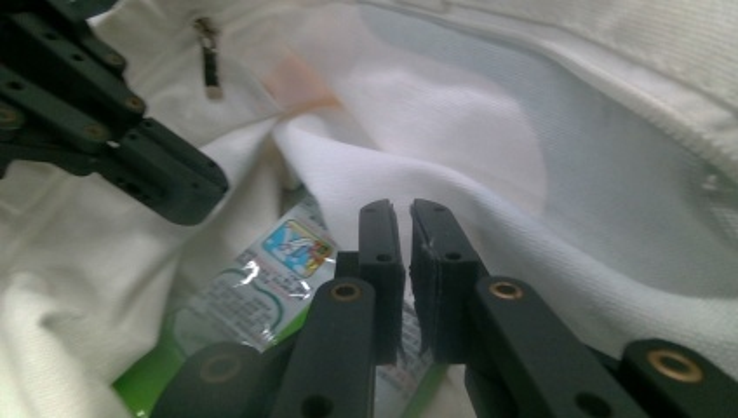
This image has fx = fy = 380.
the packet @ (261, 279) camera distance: 0.161 metres
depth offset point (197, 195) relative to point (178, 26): -0.045 metres
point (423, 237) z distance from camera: 0.083 metres
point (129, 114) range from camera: 0.140 metres
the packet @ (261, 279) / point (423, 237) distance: 0.100 metres
